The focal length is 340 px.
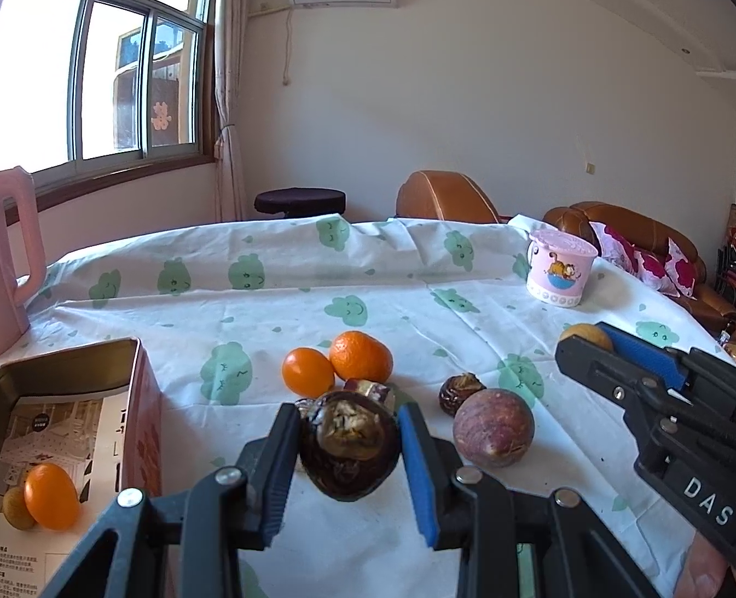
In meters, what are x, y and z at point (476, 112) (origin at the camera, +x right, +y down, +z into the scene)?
(0.824, -1.413, 2.146)

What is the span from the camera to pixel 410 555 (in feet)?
0.412

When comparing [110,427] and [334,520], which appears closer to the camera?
[334,520]

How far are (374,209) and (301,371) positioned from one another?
7.872 ft

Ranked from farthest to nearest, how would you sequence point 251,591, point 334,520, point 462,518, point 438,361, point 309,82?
point 309,82 → point 438,361 → point 334,520 → point 251,591 → point 462,518

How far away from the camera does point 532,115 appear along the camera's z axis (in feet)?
6.928

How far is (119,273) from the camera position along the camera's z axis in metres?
0.333

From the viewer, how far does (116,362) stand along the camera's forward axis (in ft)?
0.628

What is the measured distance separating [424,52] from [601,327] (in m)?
2.620

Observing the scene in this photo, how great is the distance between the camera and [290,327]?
1.005ft

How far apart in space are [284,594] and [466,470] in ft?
0.353

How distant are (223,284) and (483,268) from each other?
0.347m

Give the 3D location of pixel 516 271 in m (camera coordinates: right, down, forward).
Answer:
(0.228, -0.046, 0.477)

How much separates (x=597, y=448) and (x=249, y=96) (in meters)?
2.749

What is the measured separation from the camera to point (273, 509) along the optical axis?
69mm

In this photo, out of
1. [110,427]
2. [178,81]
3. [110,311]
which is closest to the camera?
[110,427]

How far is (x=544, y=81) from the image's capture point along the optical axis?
1.972 metres

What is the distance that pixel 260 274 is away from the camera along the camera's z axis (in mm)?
379

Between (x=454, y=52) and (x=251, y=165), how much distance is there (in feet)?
5.850

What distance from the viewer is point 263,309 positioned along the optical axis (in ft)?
1.091

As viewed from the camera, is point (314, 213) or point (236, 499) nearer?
point (236, 499)

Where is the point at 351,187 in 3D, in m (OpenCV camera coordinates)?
(-0.116, -0.840, 2.430)

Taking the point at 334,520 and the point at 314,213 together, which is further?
the point at 314,213
